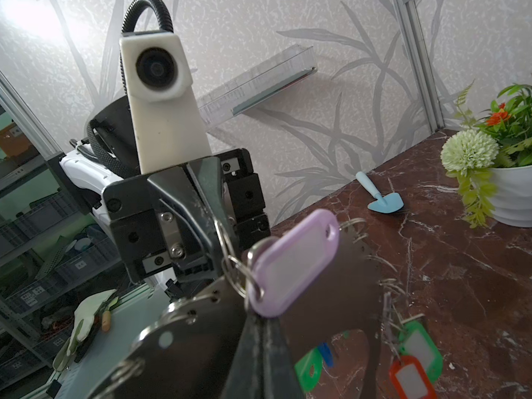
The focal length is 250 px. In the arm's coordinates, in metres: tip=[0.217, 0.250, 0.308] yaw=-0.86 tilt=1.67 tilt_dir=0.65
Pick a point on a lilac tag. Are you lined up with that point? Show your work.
Lilac tag: pixel (304, 263)
Going straight down, the gripper lands at: (256, 321)
Gap right in the picture ≈ 0.025 m
Gap up in the picture ≈ 0.004 m
Picture right, in the arm's axes = (cos(yaw), sin(yaw)) = (cos(-0.86), sin(-0.86)) = (0.652, -0.758)
Picture up, in the arm's axes = (-sin(yaw), cos(yaw)) = (0.758, 0.652)
Move = gap right * picture right + gap up * picture up = 0.025 * (0.652, -0.758) + 0.004 * (0.758, 0.652) = (0.019, -0.016) m
Goal = tip + move = (0.217, 0.250) + (0.019, -0.016) = (0.236, 0.234) m
Distance to move = sqrt(0.019^2 + (-0.016)^2) = 0.025 m
Lined up (within 0.02 m)? 0.025 >= 0.02, so no
